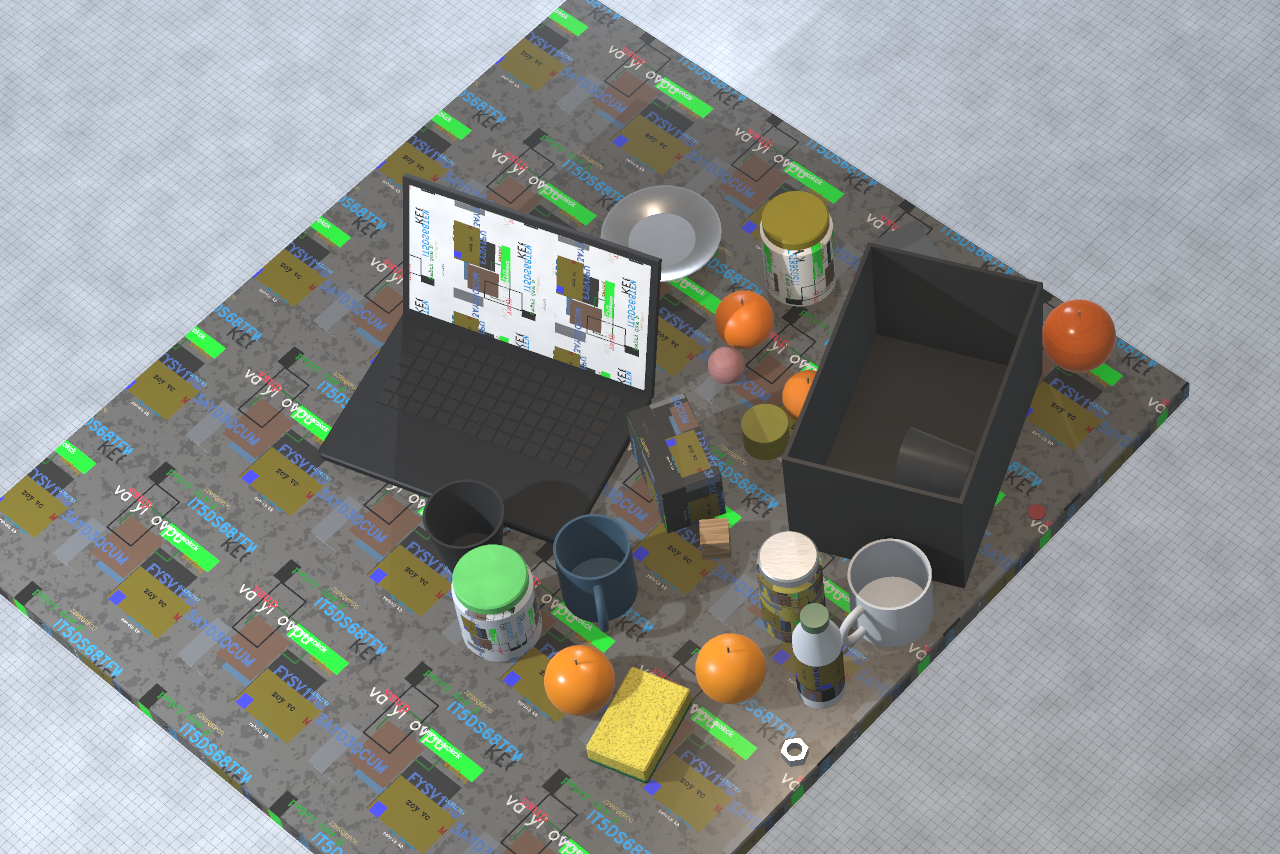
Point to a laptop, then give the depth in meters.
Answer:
(505,360), 4.097 meters

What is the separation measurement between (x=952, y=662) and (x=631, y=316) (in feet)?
2.65

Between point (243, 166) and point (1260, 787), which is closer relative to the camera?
point (1260, 787)

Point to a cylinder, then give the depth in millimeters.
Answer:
(765, 431), 3981 millimeters

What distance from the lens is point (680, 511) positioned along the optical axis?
3.93 metres

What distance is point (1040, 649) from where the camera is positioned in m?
4.54

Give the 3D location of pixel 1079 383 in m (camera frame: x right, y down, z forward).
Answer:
(0.495, -0.049, 4.022)

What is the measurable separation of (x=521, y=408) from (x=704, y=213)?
338 mm

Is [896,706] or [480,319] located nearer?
[480,319]

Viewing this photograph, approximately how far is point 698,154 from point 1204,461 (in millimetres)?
873

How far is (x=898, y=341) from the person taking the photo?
160.36 inches

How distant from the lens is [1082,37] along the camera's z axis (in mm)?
5096

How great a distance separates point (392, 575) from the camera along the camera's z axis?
155.94 inches

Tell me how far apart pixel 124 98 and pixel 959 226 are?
123.7 cm

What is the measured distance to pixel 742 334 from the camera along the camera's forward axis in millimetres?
4046

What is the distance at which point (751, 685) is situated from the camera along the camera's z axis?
3787 mm

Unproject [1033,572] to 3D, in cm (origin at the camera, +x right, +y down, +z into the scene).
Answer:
(50.8, 18.8, 460.5)

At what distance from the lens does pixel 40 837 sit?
4518 mm

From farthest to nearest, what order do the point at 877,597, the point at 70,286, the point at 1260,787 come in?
1. the point at 70,286
2. the point at 1260,787
3. the point at 877,597
